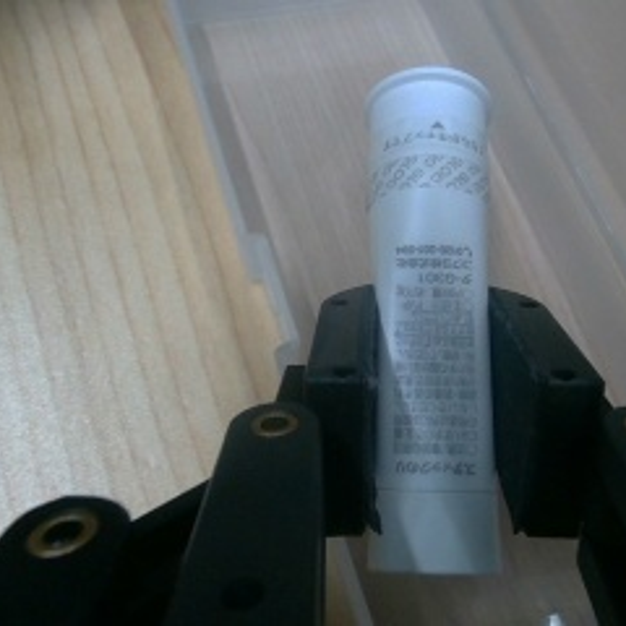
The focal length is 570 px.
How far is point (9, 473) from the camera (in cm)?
10.0
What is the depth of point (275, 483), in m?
0.06
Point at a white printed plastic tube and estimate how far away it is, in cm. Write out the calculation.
Pixel: (429, 103)
Edges: (432, 69), (435, 572)
Span in pixels = √((435 - 432)² + (572 - 69)²) = 503 px
Real span ≈ 8.5 cm
Depth = focal length · real span / span in pixels = 570 · 8.5 / 503 = 9.6 cm
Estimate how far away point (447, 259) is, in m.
0.09
